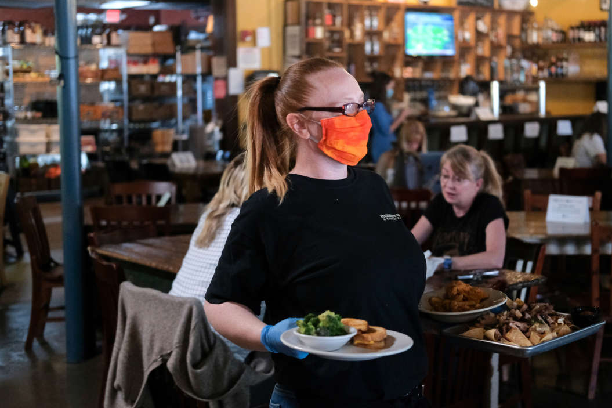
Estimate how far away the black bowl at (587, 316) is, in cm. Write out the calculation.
Edges: (570, 316), (601, 316)
Real size ≈ 8.1 cm
Apparent size = 601 − 570 = 31 px
Focal length ≈ 810 px
Distance from the camera = focal length × real size ÷ apparent size = 810 × 8.1 ÷ 31 = 211.6 cm
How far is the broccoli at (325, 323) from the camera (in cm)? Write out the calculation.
Edges: (296, 325), (345, 325)
Real size ≈ 9.1 cm
Apparent size = 345 − 296 = 49 px
Distance from the camera = focal length × real size ÷ apparent size = 810 × 9.1 ÷ 49 = 150.4 cm
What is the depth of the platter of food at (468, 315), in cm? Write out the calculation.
Edges: (422, 296), (504, 303)
Real size ≈ 23.4 cm
Apparent size = √((504 − 422)² + (303 − 296)²) = 82 px
Distance from the camera = focal length × real size ÷ apparent size = 810 × 23.4 ÷ 82 = 231.1 cm
